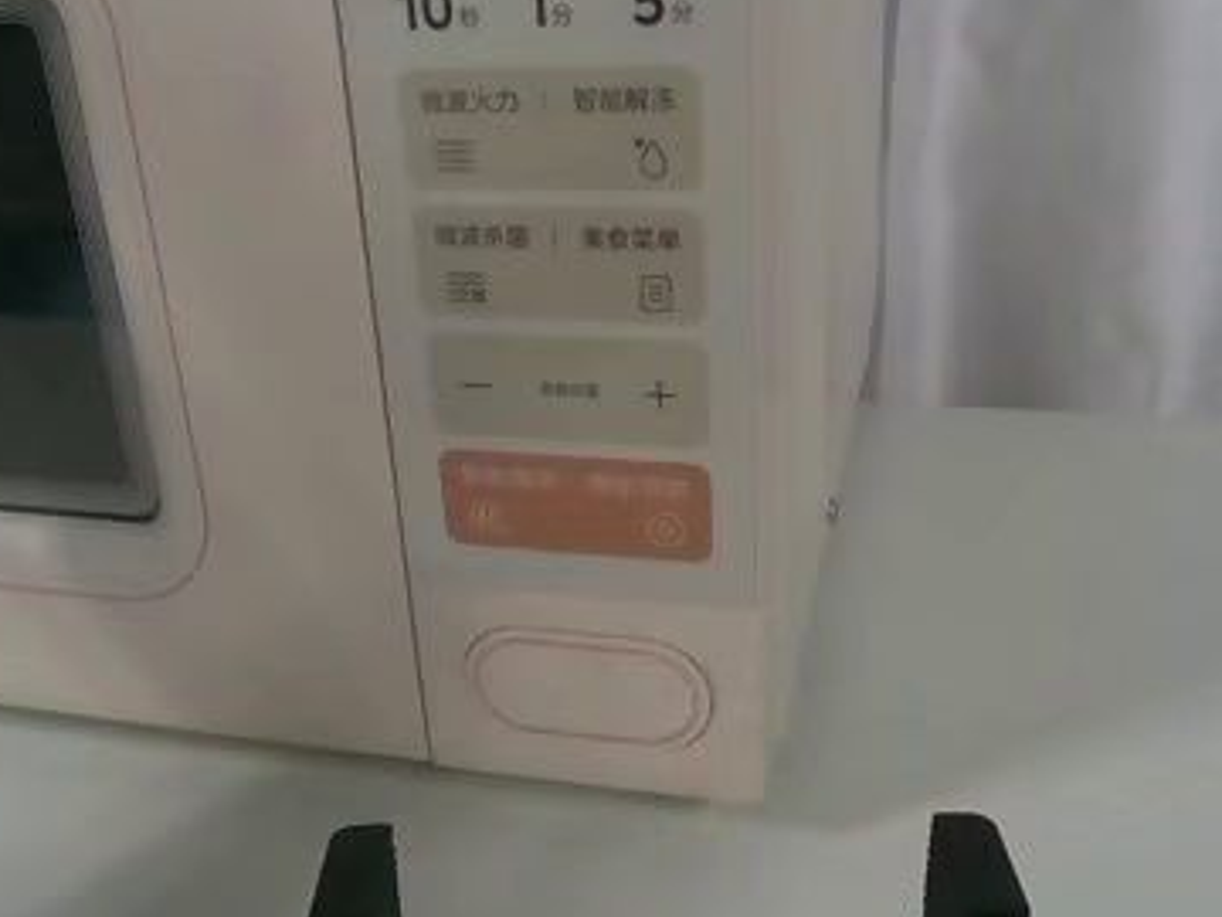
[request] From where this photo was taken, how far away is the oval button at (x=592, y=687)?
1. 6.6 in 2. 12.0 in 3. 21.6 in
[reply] 2
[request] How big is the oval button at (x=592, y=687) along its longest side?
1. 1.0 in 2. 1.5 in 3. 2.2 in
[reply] 3
